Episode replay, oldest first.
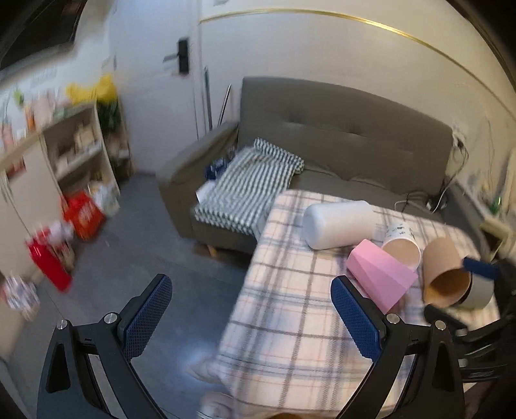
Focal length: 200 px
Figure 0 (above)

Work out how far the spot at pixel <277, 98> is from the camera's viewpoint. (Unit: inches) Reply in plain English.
Looking through the camera, the spot at pixel <277, 98> is about 31.8 in away.

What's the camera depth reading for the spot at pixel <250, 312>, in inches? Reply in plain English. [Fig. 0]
The spot at pixel <250, 312> is at a depth of 8.5 in.

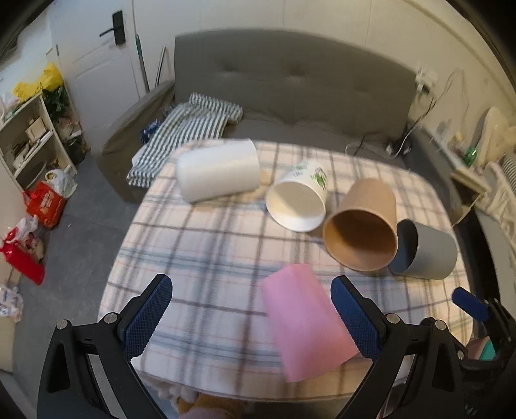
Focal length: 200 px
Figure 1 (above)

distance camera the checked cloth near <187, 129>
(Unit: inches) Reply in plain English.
From where the picture was taken, the checked cloth near <187, 129> is about 25.8 in away.

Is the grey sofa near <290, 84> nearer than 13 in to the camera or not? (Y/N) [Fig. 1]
N

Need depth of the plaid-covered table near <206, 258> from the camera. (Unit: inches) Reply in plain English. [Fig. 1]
The camera sees the plaid-covered table near <206, 258> at a depth of 8.6 in.

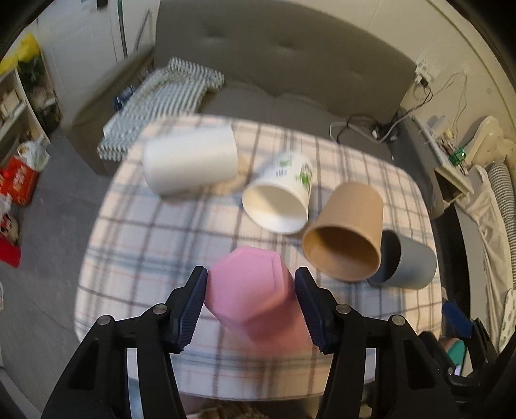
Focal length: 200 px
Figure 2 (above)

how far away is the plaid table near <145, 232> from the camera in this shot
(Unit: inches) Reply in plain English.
The distance between the camera and the plaid table near <145, 232> comes out to 8.0 in.

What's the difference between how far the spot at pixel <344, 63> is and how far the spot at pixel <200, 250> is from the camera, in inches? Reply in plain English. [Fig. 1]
The spot at pixel <344, 63> is farther from the camera than the spot at pixel <200, 250> by 12.9 in.

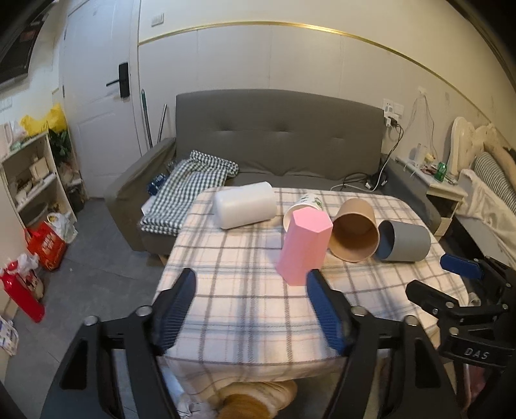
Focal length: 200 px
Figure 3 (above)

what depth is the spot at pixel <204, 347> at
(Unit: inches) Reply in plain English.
The spot at pixel <204, 347> is at a depth of 7.3 in.

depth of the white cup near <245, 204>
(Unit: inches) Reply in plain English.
Seen from the camera, the white cup near <245, 204> lies at a depth of 12.8 in.

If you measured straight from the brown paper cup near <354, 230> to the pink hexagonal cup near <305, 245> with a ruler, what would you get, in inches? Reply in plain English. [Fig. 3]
distance from the brown paper cup near <354, 230> to the pink hexagonal cup near <305, 245> is roughly 6.8 in

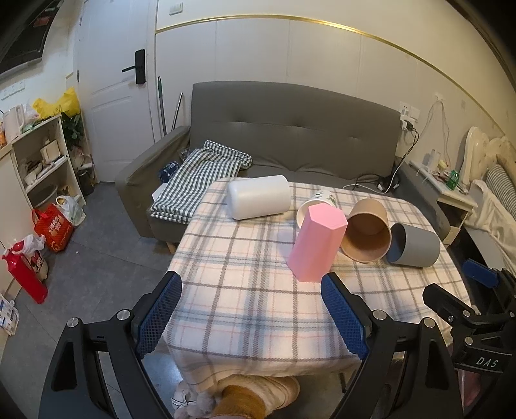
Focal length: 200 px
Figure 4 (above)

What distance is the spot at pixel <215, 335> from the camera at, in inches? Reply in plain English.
The spot at pixel <215, 335> appears at a camera distance of 7.6 in.

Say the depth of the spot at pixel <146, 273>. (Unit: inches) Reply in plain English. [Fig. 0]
The distance from the camera to the spot at pixel <146, 273> is 32.8 in.

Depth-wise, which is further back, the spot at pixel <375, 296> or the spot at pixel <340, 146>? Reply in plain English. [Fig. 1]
For the spot at pixel <375, 296> versus the spot at pixel <340, 146>, the deeper object is the spot at pixel <340, 146>.

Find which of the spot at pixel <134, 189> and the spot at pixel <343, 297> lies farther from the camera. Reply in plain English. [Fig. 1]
Seen from the camera, of the spot at pixel <134, 189> and the spot at pixel <343, 297> the further one is the spot at pixel <134, 189>.

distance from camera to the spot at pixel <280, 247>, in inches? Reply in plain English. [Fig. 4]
Looking through the camera, the spot at pixel <280, 247> is about 12.0 in away.

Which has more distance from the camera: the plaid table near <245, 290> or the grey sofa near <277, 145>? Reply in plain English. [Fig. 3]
Between the grey sofa near <277, 145> and the plaid table near <245, 290>, the greater distance from the camera belongs to the grey sofa.

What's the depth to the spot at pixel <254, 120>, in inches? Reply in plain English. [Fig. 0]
The distance between the lens and the spot at pixel <254, 120> is 35.4 in.

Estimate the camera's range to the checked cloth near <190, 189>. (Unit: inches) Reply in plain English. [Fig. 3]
Relative to the camera, the checked cloth near <190, 189> sits at a depth of 30.6 in.

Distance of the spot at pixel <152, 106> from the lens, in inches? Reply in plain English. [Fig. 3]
The range from the camera to the spot at pixel <152, 106> is 37.6 in.

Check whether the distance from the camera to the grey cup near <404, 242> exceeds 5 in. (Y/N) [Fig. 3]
Y

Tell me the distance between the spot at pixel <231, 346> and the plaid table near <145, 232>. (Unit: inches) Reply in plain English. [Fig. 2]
In the real scene, the spot at pixel <231, 346> and the plaid table near <145, 232> are separated by 6.1 in, point to point.

